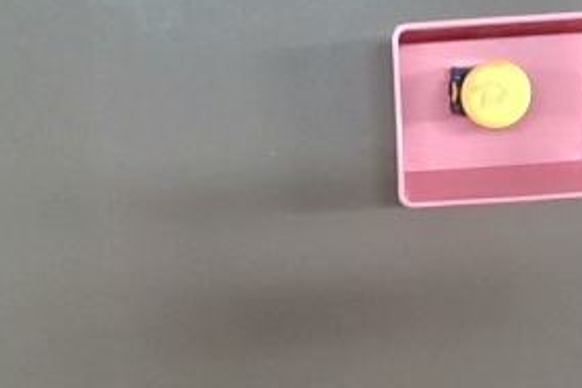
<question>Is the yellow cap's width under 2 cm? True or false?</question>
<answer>false</answer>
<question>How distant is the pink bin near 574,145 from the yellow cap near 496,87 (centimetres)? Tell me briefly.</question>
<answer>About 11.9 cm.</answer>
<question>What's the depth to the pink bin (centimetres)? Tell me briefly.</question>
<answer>Roughly 54.2 cm.</answer>
